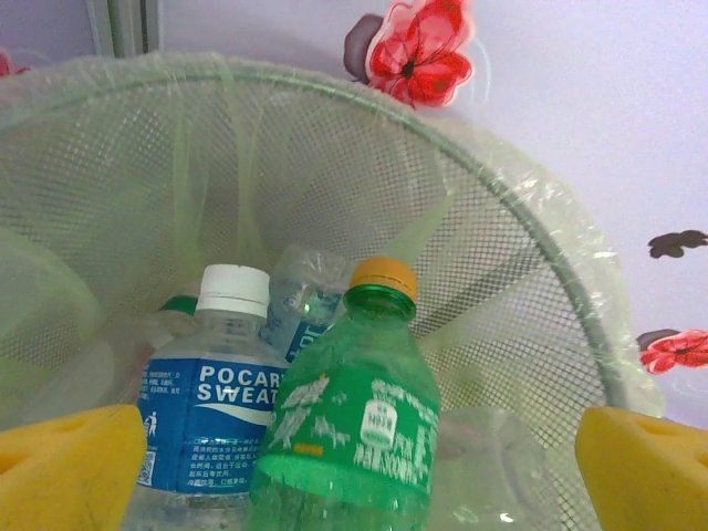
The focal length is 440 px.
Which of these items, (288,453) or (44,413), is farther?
(44,413)

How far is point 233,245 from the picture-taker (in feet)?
0.914

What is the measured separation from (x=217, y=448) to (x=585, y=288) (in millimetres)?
166

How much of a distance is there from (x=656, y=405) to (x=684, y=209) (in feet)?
0.748

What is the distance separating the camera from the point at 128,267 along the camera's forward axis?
237 millimetres

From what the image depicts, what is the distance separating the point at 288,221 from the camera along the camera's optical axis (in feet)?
0.877

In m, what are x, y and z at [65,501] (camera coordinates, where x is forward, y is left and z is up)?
(0.069, 0.046, -0.038)

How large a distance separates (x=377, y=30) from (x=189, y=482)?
0.285 m

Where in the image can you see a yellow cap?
(384, 276)

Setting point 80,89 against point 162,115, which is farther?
point 162,115

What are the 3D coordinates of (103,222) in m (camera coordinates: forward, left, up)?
(0.200, 0.116, 0.020)

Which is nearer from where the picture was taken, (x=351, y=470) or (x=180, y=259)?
(x=351, y=470)

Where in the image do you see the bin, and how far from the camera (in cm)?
(531, 254), 20.8 cm

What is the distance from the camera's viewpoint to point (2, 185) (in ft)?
0.472

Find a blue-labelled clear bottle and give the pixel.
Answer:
[216, 399]

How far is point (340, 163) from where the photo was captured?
231mm

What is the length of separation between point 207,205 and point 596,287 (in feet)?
0.655

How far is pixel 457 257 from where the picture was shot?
0.239m

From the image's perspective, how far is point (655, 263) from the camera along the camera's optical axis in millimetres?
380

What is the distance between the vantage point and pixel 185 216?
0.239 meters
